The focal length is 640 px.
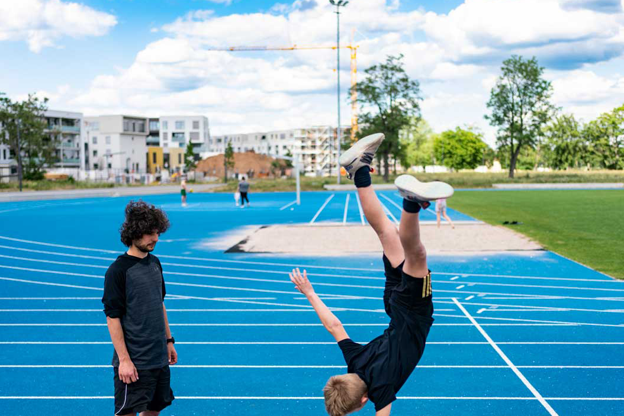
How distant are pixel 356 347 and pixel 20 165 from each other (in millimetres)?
56075

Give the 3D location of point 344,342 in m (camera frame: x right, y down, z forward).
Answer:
(0.19, 0.80, 3.76)

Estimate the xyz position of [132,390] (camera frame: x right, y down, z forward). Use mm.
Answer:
(-1144, 1165, 4072)

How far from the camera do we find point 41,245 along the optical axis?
18596 millimetres

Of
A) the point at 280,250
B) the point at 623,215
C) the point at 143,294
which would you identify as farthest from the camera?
the point at 623,215

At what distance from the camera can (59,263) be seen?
15.0 m

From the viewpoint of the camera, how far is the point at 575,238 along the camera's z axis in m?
18.6

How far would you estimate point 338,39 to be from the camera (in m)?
61.4

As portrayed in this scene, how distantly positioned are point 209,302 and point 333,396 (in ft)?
23.9

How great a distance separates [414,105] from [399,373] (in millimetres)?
71834

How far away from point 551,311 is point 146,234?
23.8 ft

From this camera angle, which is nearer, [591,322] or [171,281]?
[591,322]

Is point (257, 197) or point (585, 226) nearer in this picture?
point (585, 226)

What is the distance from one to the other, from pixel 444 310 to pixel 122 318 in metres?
6.43

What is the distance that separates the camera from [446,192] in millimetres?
3177

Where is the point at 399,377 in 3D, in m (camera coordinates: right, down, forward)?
(0.49, 0.95, 3.55)

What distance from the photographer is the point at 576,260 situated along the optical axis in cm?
1427

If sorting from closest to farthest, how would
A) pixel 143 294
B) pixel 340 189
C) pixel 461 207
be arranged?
pixel 143 294 < pixel 461 207 < pixel 340 189

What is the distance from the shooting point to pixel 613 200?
38454 mm

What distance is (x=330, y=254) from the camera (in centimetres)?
1568

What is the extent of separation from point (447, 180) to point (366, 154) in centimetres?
6006

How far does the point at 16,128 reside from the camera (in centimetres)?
6361

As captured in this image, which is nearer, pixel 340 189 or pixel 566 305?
pixel 566 305
